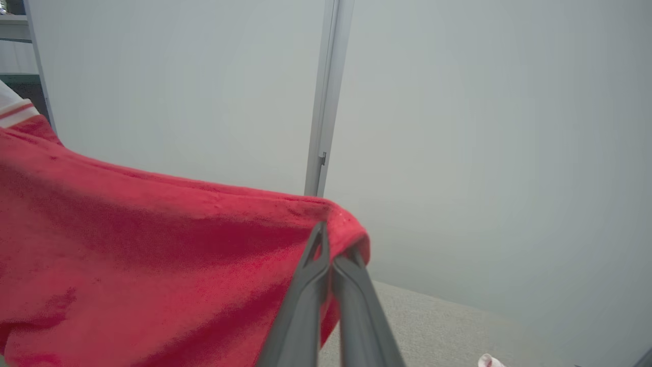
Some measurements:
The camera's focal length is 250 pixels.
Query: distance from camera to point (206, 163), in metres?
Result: 0.77 metres
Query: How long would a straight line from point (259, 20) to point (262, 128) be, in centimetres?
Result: 25 centimetres
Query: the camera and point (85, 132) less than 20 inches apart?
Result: no
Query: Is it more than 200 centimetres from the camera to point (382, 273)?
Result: no
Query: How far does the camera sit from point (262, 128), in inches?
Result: 27 inches
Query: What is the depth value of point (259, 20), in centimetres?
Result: 59 centimetres
